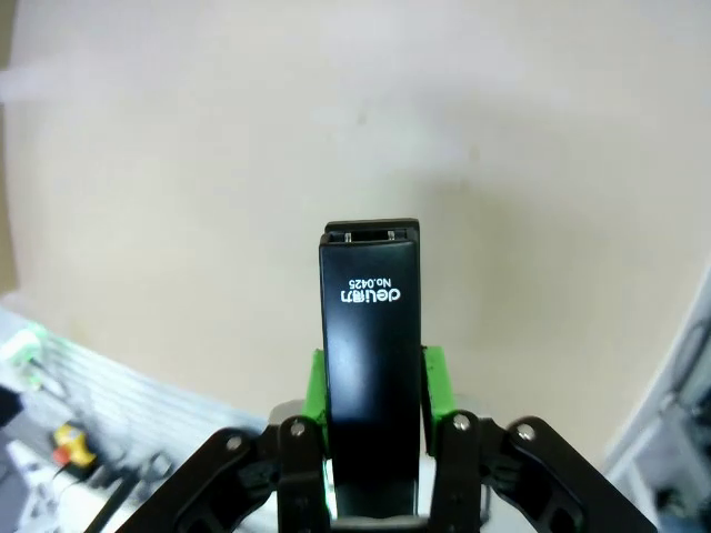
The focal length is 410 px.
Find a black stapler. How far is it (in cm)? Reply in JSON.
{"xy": [369, 334], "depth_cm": 11.5}
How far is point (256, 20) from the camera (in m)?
0.246
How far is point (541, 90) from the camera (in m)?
0.230
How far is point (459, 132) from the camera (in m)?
0.253
